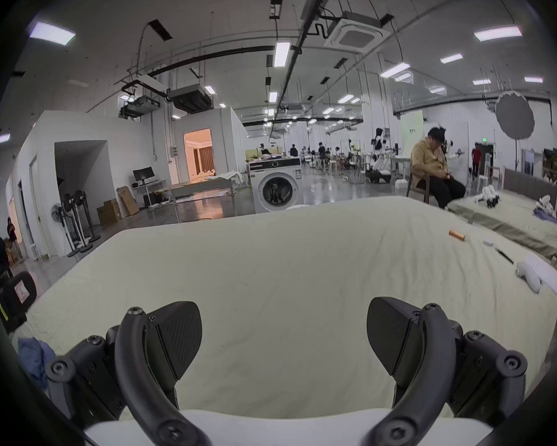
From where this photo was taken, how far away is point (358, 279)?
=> Approximately 0.396m.
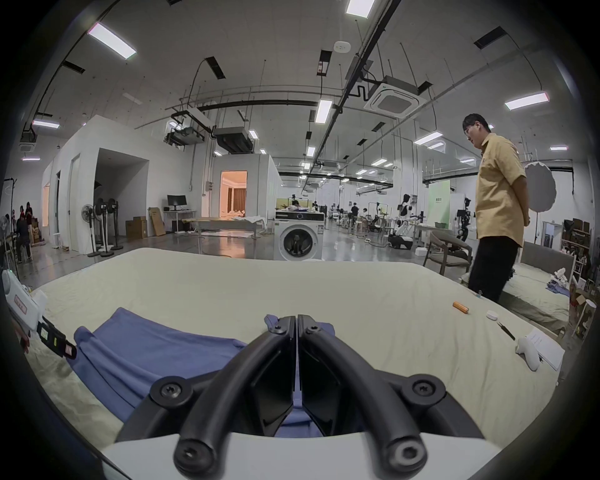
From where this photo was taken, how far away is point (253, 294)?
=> Approximately 0.583m.
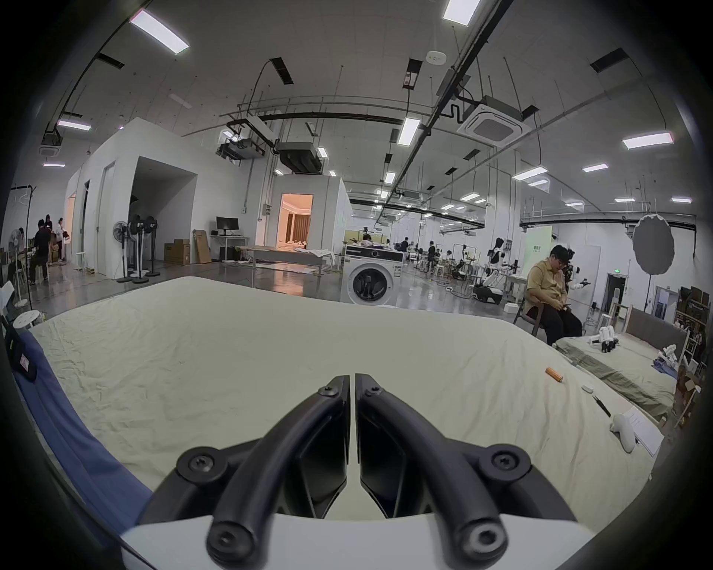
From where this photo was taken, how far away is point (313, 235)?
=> Approximately 6.727m.
